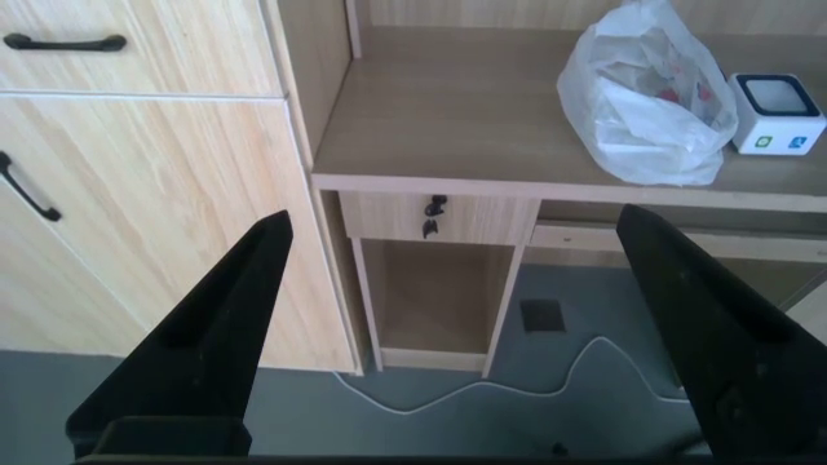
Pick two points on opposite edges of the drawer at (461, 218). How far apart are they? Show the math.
True size ≈ 28.6 cm
Endpoints: (344, 214), (534, 222)
Apparent size = sqrt((534 - 344)^2 + (222 - 214)^2) = 190 px
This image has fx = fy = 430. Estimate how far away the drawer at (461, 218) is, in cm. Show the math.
Depth = focal length * true size / apparent size = 430 * 28.6 / 190 = 64.7 cm
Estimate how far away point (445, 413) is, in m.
1.03
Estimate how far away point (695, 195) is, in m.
0.55
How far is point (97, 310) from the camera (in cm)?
85.7
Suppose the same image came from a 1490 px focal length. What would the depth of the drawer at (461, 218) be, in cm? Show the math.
Depth = focal length * true size / apparent size = 1490 * 28.6 / 190 = 224.3 cm
